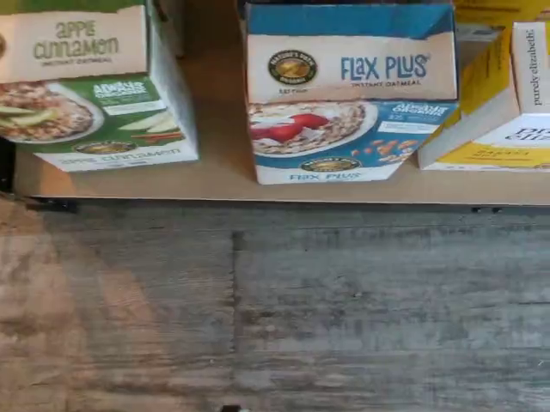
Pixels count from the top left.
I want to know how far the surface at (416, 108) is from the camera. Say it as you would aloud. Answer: Twelve inches
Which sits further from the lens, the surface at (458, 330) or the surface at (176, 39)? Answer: The surface at (458, 330)
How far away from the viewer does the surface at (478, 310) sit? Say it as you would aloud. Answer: Twenty-two inches
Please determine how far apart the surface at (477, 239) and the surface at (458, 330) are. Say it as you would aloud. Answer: Four inches
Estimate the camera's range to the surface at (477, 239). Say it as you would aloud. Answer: Twenty-three inches
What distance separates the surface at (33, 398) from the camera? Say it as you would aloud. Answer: Twenty-two inches
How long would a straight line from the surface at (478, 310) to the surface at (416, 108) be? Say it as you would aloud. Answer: Thirteen inches
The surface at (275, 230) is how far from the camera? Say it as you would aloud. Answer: Twenty-three inches
